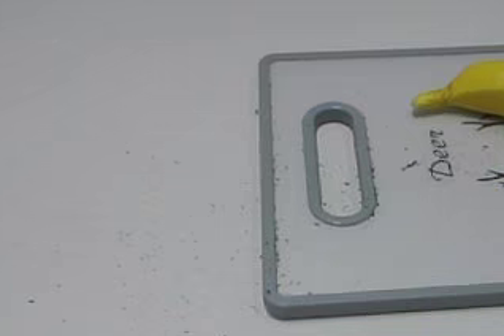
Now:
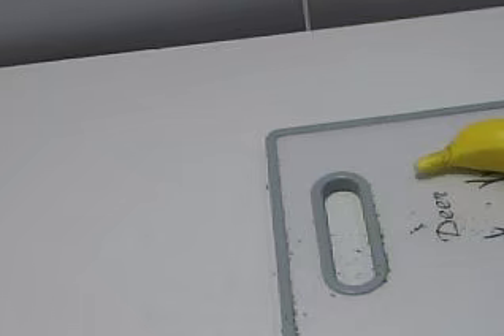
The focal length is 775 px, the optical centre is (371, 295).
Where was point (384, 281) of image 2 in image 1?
[371, 214]
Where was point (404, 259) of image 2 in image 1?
[394, 195]
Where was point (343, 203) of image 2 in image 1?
[334, 135]
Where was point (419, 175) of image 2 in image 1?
[416, 111]
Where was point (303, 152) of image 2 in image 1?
[296, 80]
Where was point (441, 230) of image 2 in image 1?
[434, 169]
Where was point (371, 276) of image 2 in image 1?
[358, 209]
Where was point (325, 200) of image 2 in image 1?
[316, 130]
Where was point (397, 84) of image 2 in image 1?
[399, 19]
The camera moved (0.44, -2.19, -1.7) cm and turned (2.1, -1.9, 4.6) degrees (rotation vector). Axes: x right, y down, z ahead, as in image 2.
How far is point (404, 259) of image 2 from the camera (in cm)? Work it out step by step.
Same point in image 1: (394, 195)
Lens distortion: small
With the camera's turn undone = (394, 195) rotated by (-2.1, 1.9, -4.6) degrees = (413, 221)
Shift in y = 221 - 259 = -38 px
Pixels from centre = 221 - 295 = -74 px
Depth = (focal length · move down - pixels from centre · move ahead) / shift = (775 · (-2.19) - (-74) · (-1.7)) / (-38) = (-1697.25 - 125.8) / (-38) = -1823.05 / (-38) = 48.0 cm
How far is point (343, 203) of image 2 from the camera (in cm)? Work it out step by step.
Same point in image 1: (334, 135)
Lens distortion: small
With the camera's turn undone = (334, 135) rotated by (-2.1, 1.9, -4.6) degrees = (348, 167)
Shift in y = 167 - 203 = -36 px
Pixels from centre = 167 - 295 = -128 px
Depth = (focal length · move down - pixels from centre · move ahead) / shift = (775 · (-2.19) - (-128) · (-1.7)) / (-36) = (-1697.25 - 217.6) / (-36) = -1914.85 / (-36) = 53.2 cm
